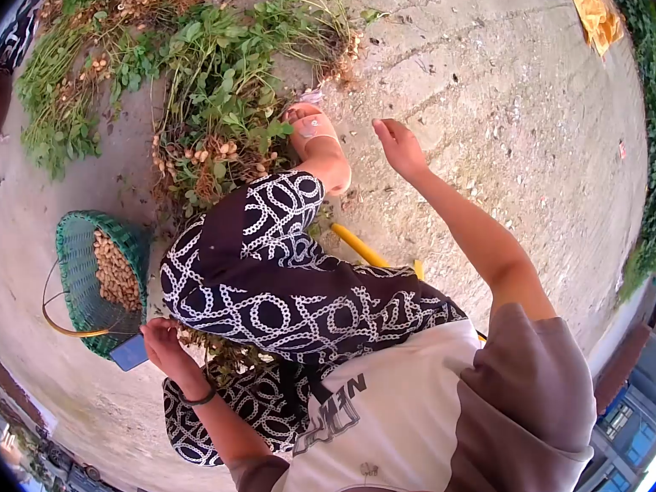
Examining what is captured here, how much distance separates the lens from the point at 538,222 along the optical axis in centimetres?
105.7

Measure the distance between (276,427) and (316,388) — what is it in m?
0.141

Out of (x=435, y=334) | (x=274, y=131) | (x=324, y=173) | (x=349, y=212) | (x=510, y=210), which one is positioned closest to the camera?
(x=435, y=334)

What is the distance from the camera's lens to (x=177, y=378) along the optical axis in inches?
12.93

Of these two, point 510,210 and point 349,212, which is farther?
point 510,210

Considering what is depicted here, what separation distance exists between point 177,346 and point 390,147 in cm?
50.5

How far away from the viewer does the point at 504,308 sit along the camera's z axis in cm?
18.5

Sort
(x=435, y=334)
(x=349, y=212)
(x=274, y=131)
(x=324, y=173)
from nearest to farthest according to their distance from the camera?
(x=435, y=334), (x=274, y=131), (x=324, y=173), (x=349, y=212)

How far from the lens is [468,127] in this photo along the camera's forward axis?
750 millimetres

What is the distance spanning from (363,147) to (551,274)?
1662 millimetres

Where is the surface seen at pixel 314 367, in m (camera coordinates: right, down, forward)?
(-0.027, 0.226, 0.447)

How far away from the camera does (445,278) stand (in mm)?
961

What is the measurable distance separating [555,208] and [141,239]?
1.891 metres

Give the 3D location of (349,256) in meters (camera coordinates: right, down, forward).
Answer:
(0.066, 0.032, 0.796)

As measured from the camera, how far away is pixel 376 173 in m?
0.728

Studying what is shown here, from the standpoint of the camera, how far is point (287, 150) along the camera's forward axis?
634mm

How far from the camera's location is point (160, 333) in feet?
1.239

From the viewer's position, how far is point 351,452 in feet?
0.645

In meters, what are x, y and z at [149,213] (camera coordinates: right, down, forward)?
(-0.517, -0.089, 0.616)

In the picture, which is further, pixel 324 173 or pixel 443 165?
pixel 443 165

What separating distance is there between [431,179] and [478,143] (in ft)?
2.078

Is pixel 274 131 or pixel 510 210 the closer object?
pixel 274 131

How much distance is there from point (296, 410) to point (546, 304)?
466mm
